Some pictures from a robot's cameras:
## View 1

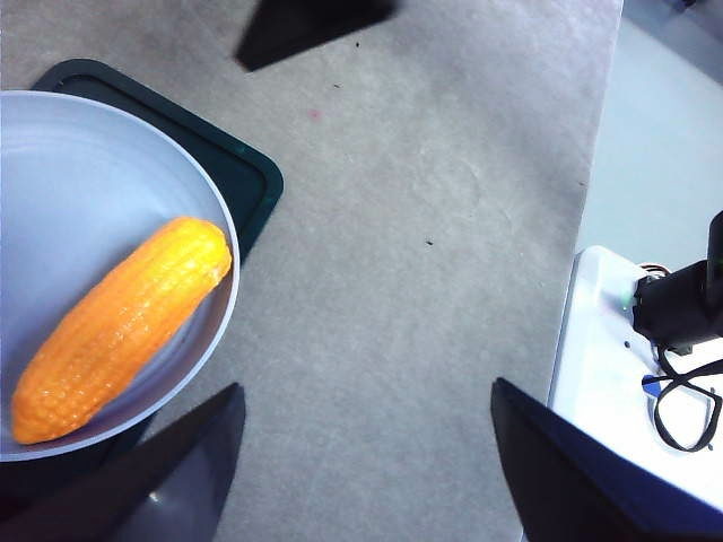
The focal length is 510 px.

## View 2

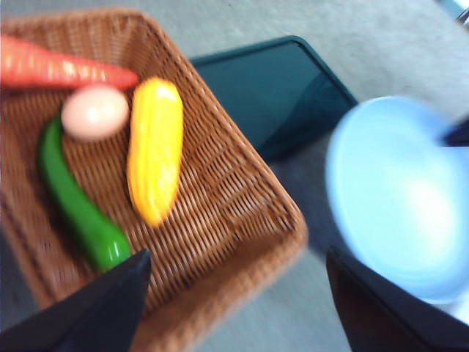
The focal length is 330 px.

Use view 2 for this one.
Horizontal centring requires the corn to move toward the right.
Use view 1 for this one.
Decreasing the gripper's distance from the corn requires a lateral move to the left.
